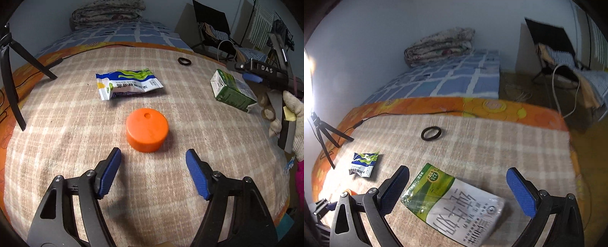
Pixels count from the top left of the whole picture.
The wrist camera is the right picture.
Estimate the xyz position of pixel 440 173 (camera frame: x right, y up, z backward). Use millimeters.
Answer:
(-18, -58, -125)

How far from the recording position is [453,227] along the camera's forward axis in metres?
0.080

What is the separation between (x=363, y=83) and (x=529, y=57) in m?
1.815

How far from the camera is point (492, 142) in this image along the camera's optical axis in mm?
196

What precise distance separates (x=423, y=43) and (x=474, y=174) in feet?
4.090

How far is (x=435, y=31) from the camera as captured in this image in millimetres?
1010

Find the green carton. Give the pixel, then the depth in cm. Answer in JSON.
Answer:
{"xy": [448, 202], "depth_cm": 10.1}

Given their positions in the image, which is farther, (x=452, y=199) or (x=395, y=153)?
(x=395, y=153)

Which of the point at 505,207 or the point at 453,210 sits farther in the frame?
the point at 505,207

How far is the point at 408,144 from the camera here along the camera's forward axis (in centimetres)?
22.7

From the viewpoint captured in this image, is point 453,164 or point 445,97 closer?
point 453,164

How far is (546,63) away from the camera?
54.0 cm

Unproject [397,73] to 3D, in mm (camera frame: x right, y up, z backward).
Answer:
(-628, 546, -1066)

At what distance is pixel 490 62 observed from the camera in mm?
708

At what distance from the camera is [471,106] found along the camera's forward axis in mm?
306

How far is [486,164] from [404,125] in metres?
0.210

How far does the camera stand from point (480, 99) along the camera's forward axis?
32.6 cm

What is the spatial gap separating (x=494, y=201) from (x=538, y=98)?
1.056 meters
